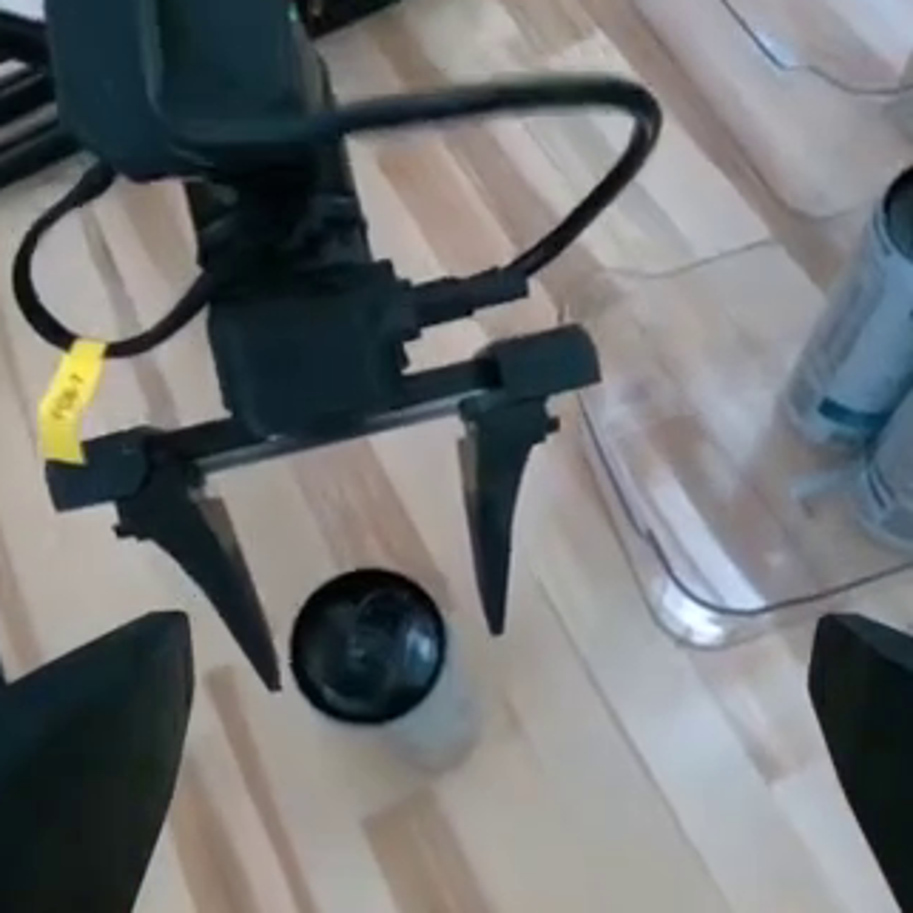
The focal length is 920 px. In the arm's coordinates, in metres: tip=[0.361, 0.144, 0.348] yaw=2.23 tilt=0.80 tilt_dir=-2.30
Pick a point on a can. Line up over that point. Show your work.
Can: pixel (365, 649)
Spot straight below the gripper: (571, 846)
Gap right in the image ≈ -0.063 m
Gap up in the image ≈ 0.054 m
Image right, in the arm's axes = (cos(yaw), sin(yaw)) = (cos(2.23), sin(2.23)) = (-0.612, 0.790)
Image up, in the arm's axes = (-sin(yaw), cos(yaw)) = (-0.790, -0.612)
Move = gap right × image right + gap up × image up = -0.063 × (-0.612, 0.790) + 0.054 × (-0.790, -0.612) = (-0.004, -0.083) m
New position = tip + move = (0.361, 0.144) + (-0.004, -0.083) = (0.357, 0.061) m
Distance to move = √((-0.004)² + (-0.083)²) = 0.083 m
Already lined up (within 0.02 m)? 0.083 ≥ 0.02, so no
